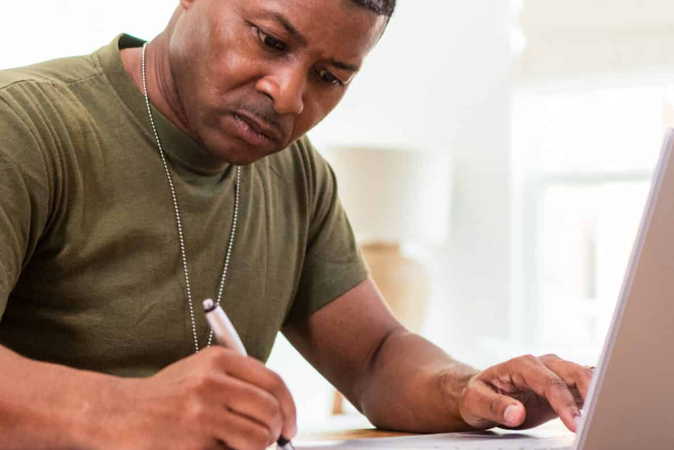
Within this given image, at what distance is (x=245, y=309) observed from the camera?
1.81 metres

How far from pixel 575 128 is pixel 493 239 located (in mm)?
526

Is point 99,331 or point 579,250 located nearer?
point 99,331

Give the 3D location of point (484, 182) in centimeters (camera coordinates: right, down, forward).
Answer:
(57, -16, 545)

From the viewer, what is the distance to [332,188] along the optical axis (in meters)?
2.01

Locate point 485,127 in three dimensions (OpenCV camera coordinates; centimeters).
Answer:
(57, -38, 546)

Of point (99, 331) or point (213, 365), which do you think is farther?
point (99, 331)

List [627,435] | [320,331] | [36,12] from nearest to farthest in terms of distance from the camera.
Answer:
1. [627,435]
2. [320,331]
3. [36,12]

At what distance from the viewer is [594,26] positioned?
17.2 feet

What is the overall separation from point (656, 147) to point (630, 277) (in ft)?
13.5

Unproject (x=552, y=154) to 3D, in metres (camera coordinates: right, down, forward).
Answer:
(0.83, -0.27, 5.42)

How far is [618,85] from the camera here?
17.1 feet

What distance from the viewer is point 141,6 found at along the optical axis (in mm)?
5706

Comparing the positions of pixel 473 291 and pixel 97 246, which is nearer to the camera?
pixel 97 246

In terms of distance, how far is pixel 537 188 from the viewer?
17.8ft

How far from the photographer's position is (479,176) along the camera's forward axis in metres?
5.46

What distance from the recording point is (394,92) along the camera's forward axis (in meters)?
5.73

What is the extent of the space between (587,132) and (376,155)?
1002 millimetres

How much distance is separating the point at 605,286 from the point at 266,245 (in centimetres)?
364

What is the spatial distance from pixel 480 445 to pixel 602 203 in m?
4.12

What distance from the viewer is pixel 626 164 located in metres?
5.26

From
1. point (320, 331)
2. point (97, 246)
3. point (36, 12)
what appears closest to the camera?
point (97, 246)

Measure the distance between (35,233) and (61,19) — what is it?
4.00 metres
